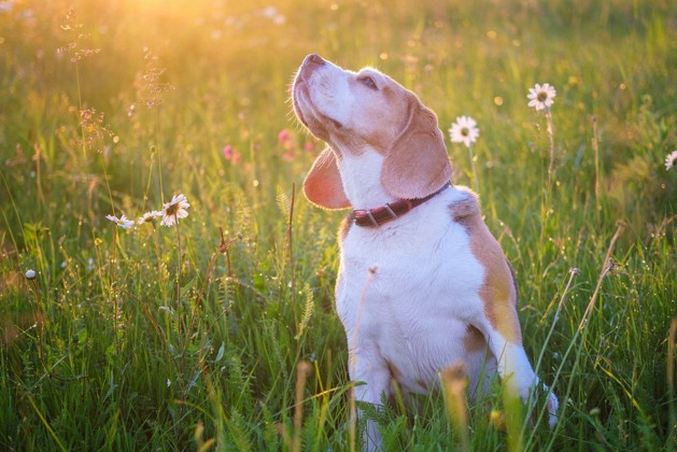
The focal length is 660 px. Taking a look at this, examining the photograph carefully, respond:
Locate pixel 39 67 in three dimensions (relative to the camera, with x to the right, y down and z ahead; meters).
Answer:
(-2.86, -1.52, 6.37)

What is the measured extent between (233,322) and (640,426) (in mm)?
1871

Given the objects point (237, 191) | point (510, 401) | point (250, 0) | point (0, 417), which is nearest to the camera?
point (510, 401)

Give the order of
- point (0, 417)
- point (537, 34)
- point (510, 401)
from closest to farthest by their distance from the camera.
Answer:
point (510, 401) < point (0, 417) < point (537, 34)

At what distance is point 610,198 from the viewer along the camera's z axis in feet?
13.4

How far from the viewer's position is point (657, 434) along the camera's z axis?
7.87 ft

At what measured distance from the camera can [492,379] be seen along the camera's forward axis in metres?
2.19

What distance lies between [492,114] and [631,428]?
12.4ft

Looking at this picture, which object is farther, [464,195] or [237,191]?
[237,191]

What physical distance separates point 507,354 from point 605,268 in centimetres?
60

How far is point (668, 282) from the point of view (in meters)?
2.82

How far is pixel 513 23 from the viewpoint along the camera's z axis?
9.67m

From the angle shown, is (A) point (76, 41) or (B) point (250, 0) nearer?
(A) point (76, 41)

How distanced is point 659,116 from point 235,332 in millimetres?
4018

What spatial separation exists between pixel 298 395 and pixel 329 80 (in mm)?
1528

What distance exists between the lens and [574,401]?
2672 millimetres

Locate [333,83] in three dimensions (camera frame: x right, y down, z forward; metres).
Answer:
(-0.02, -0.61, 2.84)

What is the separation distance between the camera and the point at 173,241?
363 centimetres

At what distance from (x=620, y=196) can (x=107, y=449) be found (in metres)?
3.19

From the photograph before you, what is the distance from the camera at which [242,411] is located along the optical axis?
8.59 feet

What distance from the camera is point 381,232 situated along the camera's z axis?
2.69m

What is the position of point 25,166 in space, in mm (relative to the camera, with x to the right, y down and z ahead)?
(-2186, -417, 4656)
